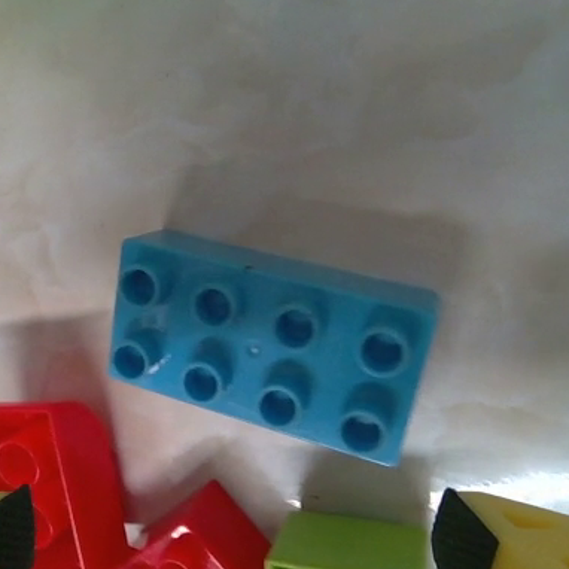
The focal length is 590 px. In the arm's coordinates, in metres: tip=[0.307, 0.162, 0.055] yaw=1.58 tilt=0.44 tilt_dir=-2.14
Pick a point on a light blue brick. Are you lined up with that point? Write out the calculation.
Light blue brick: pixel (273, 346)
Going straight down, the gripper lands at: (282, 446)
Gap right in the picture: about -0.002 m
Gap up in the picture: about 0.022 m
Picture right, in the arm's axes = (cos(yaw), sin(yaw)) = (cos(1.58), sin(1.58)) = (-0.009, 1.000)
Picture up, in the arm's axes = (-sin(yaw), cos(yaw)) = (-1.000, -0.009)
Move = gap right * picture right + gap up * picture up = -0.002 * (-0.009, 1.000) + 0.022 * (-1.000, -0.009) = (-0.022, -0.002) m
Goal = tip + move = (0.307, 0.162) + (-0.022, -0.002) = (0.285, 0.160) m
Distance to move = sqrt((-0.022)^2 + (-0.002)^2) = 0.022 m
Lined up (within 0.02 m)? 0.022 >= 0.02, so no
